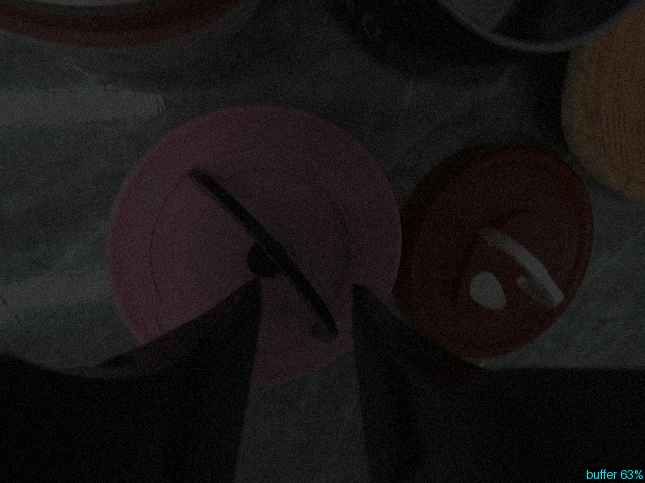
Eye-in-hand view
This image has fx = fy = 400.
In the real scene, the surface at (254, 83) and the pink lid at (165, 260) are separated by eighty-one millimetres, point to point.
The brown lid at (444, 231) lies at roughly one hundred eighty-nine millimetres from the camera.
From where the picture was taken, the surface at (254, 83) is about one hundred sixty-two millimetres away.
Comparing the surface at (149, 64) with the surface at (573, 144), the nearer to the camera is the surface at (149, 64).
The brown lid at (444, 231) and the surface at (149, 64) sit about one hundred forty-one millimetres from each other.
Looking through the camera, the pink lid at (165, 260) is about one hundred fifty-four millimetres away.
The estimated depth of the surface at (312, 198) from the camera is one hundred sixty-four millimetres.
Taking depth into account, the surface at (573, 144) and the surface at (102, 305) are two hundred twelve millimetres apart.
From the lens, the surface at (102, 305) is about one hundred sixty-eight millimetres away.
